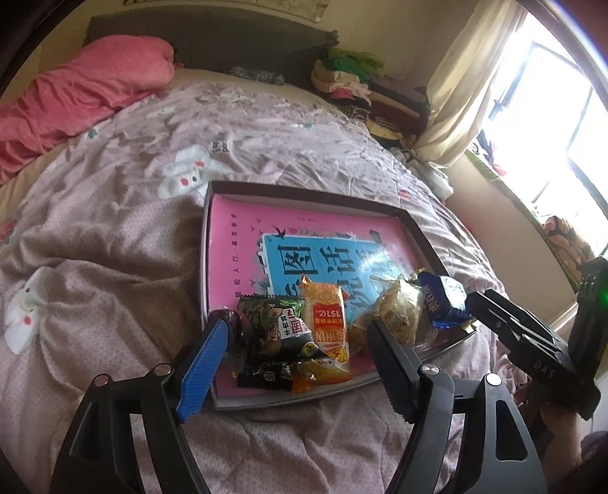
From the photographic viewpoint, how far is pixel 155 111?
407mm

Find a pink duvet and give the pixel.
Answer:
(76,95)

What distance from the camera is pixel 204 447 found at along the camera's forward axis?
0.338 ft

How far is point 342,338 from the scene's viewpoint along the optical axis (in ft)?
0.549

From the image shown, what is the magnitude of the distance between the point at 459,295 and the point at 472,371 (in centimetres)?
12.1

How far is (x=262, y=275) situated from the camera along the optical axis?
0.218 meters

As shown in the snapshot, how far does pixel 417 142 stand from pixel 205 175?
1.774 meters

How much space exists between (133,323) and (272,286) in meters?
0.127

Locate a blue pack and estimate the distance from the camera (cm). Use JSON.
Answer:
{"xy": [444, 304], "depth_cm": 19.1}

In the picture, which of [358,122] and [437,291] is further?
[358,122]

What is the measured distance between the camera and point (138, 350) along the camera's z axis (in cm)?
13.2

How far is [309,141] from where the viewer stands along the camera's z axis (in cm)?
54.1

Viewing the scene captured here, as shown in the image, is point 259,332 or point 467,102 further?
point 467,102

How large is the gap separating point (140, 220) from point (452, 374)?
1.219ft

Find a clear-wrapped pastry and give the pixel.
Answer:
[395,311]

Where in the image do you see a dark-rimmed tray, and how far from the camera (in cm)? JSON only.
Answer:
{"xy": [304, 192], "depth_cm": 28.8}

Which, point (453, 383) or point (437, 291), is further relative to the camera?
point (437, 291)

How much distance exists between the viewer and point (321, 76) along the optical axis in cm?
136.8

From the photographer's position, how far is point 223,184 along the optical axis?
0.245 meters

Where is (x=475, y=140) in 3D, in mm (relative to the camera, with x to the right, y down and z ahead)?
(1499, -1019, 1371)

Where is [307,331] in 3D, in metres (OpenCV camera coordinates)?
(0.005, 0.043, 0.138)

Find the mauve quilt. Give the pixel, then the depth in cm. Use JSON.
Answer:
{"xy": [113, 247], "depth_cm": 15.1}

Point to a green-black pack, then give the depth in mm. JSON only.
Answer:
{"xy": [277, 330], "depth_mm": 132}
